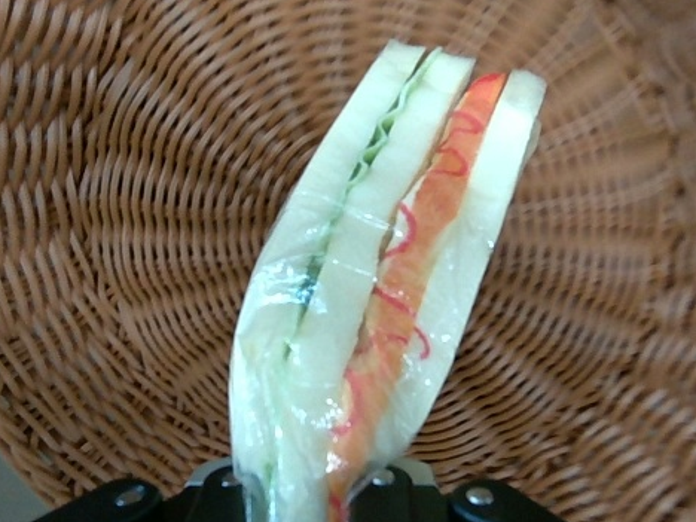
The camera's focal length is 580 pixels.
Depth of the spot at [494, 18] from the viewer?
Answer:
That's 0.186 metres.
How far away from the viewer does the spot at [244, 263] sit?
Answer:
Maybe 0.218 metres.
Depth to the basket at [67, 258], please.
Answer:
Roughly 0.224 metres.
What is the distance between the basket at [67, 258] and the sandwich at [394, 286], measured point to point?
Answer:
About 0.149 metres, straight-line.
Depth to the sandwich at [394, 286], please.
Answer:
Close to 0.133 metres.
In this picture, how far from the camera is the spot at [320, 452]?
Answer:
Looks like 0.119 metres.
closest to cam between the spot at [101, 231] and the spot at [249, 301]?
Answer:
The spot at [249, 301], by the look of it.
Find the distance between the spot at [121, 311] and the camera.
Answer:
0.234 metres or so.
